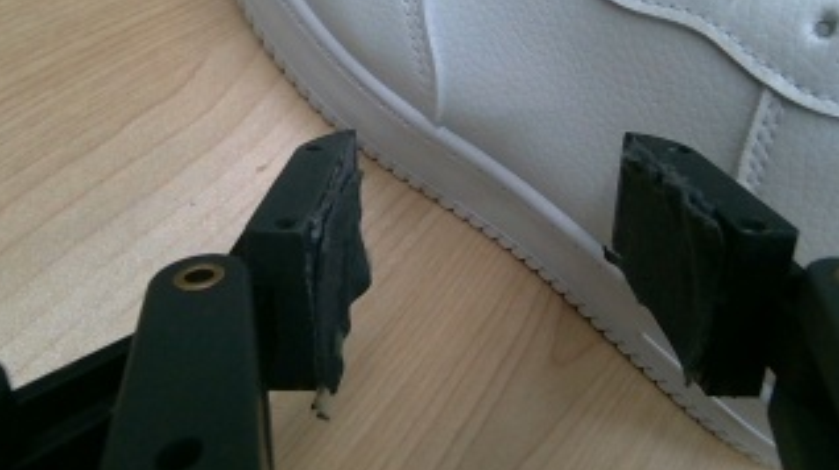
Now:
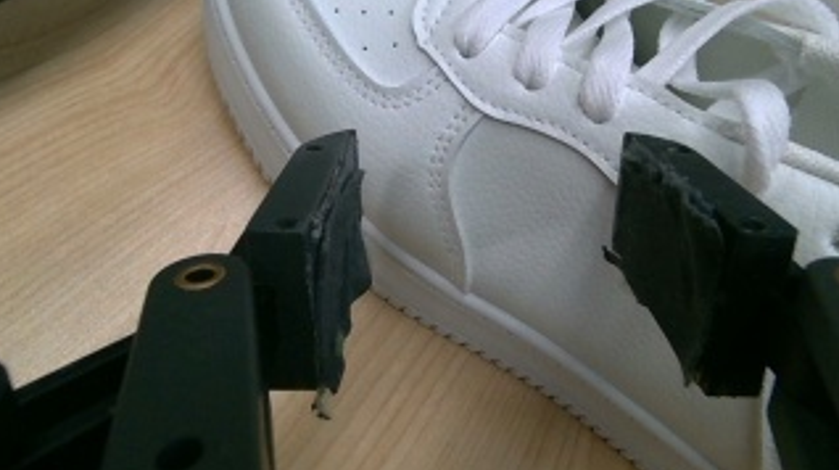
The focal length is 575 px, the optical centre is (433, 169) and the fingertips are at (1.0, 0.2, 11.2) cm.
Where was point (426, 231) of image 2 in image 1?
[399, 52]
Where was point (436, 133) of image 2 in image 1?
out of view
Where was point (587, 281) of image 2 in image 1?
[562, 104]
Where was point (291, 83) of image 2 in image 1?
out of view
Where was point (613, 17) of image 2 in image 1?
out of view
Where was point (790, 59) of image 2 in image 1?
out of view
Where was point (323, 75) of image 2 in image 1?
out of view
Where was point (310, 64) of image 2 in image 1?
out of view
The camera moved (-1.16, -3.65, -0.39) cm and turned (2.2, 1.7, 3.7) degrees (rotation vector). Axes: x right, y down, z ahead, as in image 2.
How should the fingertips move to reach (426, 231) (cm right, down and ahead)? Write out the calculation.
In image 1: (399, 52)
Lens distortion: small
Corrected for the turn = (399, 52) rotated by (-2.2, -1.7, -3.7) degrees = (375, 78)
Shift in y = 78 − 231 = -153 px
Pixels from centre = 78 − 169 = -91 px
Depth = (focal length × move down − pixels from centre × move ahead) / shift = (575 × (-3.65) − (-91) × (-0.39)) / (-153) = (-2098.75 − 35.49) / (-153) = -2134.24 / (-153) = 13.9 cm
Right of the camera = (x − centre x) × depth / focal length = (426 − 433) × 13.9 / 575 = -0.2 cm
Down from the camera = (y − centre y) × depth / focal length = (231 − 169) × 13.9 / 575 = 1.5 cm
Offset = (right, down, depth) − fingertips = (-0.2, 1.5, 13.9) − (1.0, 0.2, 11.2) = (-1.2, 1.3, 2.7) cm
Would closing now pinch that exact spot? no
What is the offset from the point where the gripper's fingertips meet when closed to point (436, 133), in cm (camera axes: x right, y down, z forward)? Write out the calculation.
In image 1: out of view, so can't triangulate
Estimated depth ≈ 13.3 cm
Right of the camera = (x − centre x) × depth / focal length = (436 − 433) × 13.3 / 575 = 0.1 cm
Down from the camera = (y − centre y) × depth / focal length = (133 − 169) × 13.3 / 575 = -0.8 cm
Offset = (right, down, depth) − fingertips = (0.1, -0.8, 13.3) − (1.0, 0.2, 11.2) = (-0.9, -1.0, 2.1) cm
Would closing now pinch that exact spot? no
